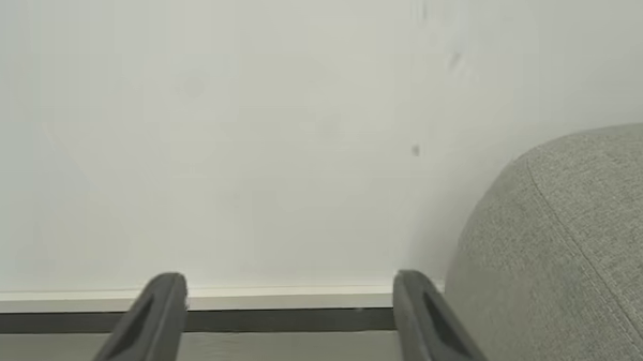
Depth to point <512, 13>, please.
47.2 centimeters from the camera.
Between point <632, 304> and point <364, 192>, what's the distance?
I'd say 33.4 centimeters.
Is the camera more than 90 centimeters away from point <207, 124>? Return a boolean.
false
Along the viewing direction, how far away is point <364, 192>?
55.1 centimeters.
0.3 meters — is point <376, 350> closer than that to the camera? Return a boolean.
false
